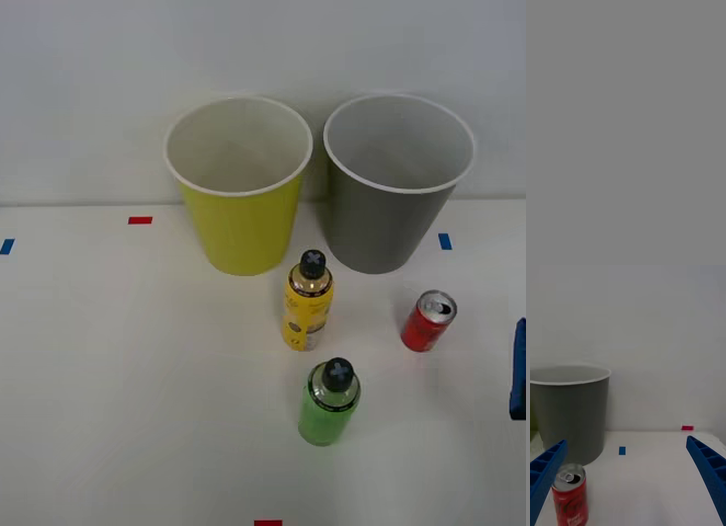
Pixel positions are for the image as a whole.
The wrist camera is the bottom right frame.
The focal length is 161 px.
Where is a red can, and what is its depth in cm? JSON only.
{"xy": [570, 499], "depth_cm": 23.9}
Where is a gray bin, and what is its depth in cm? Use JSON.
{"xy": [570, 411], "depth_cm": 33.7}
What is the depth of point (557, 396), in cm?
31.3
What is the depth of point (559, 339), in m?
0.45
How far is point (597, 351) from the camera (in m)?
0.47
